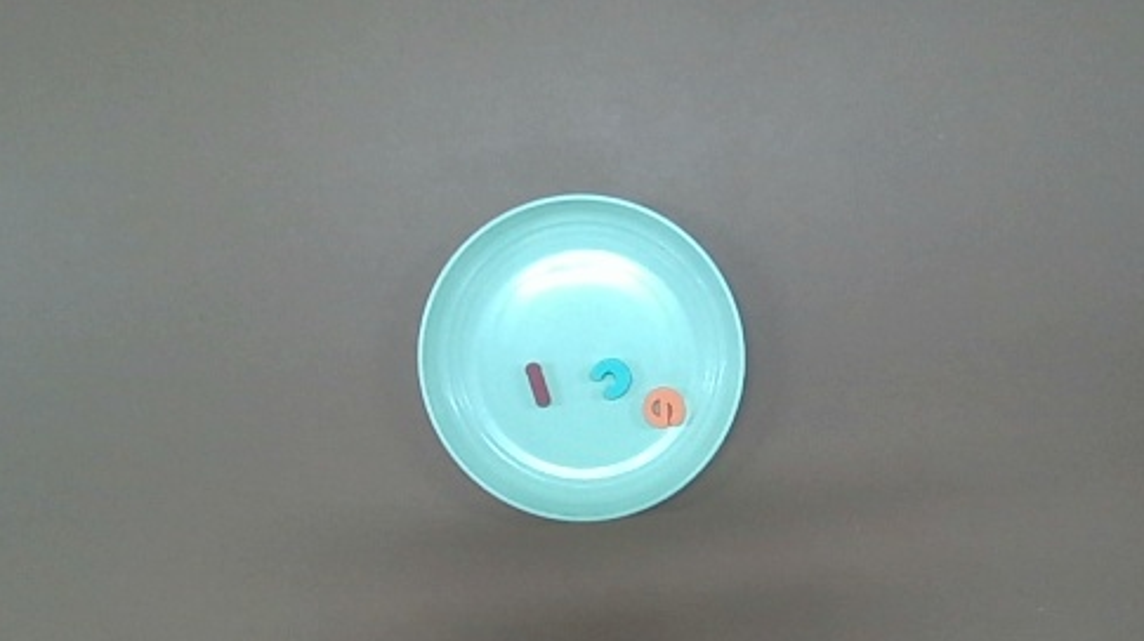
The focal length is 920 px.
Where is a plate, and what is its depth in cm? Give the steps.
Pixel: (581, 357)
Edge pixels: (418, 358), (744, 358)
Span in the image = 744 - 418 = 326 px
Actual span ≈ 19.7 cm
Distance = focal length * actual span / span in the image = 920 * 19.7 / 326 = 55.6 cm
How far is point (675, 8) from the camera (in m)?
0.543
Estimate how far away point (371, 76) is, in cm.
55.0
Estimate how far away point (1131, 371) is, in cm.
57.4
